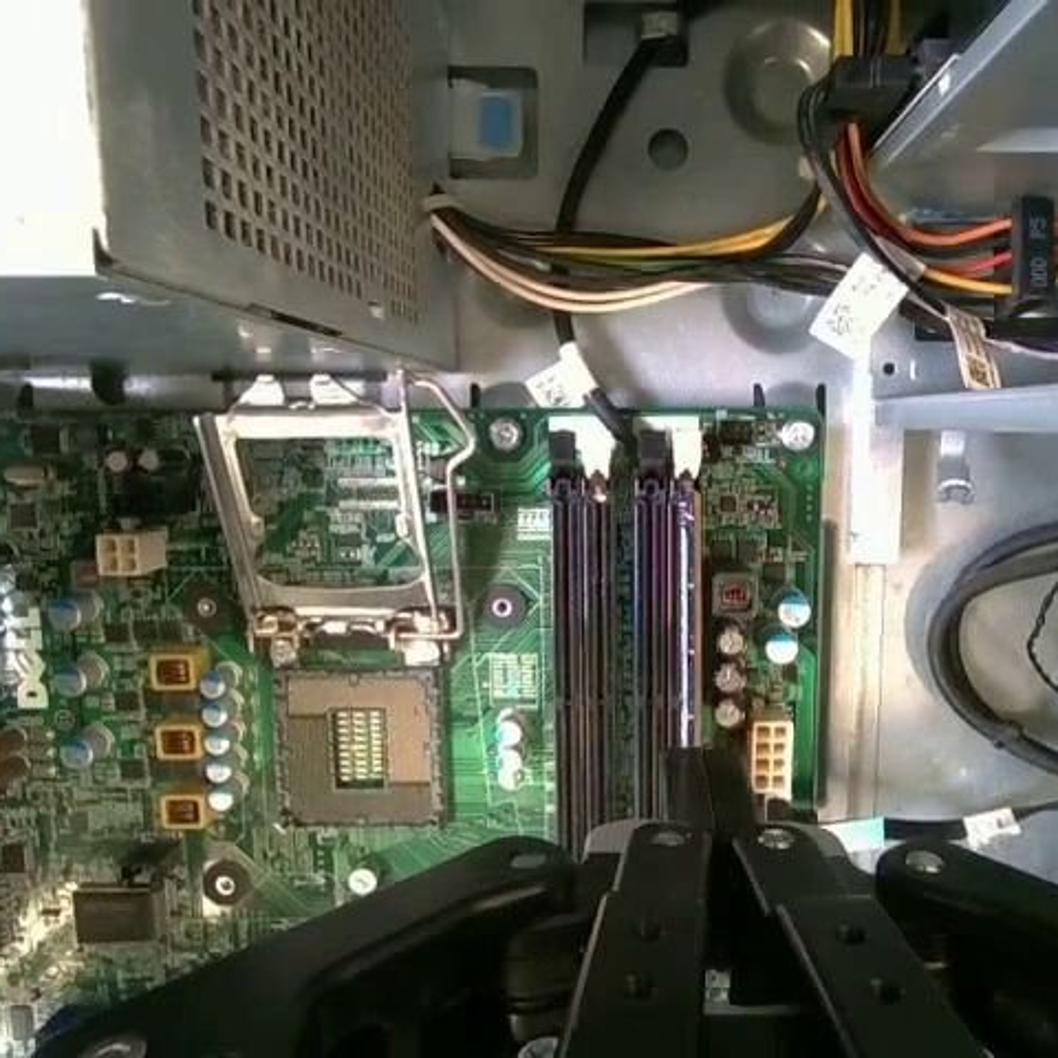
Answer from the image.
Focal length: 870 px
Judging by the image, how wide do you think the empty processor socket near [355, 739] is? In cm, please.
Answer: 4.0 cm
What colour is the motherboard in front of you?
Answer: The motherboard is green.
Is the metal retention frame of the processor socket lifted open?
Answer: Yes, the metal frame is swung up away from the socket.
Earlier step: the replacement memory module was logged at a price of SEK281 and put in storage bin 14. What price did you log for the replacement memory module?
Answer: SEK281
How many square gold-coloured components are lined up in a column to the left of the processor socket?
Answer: Three
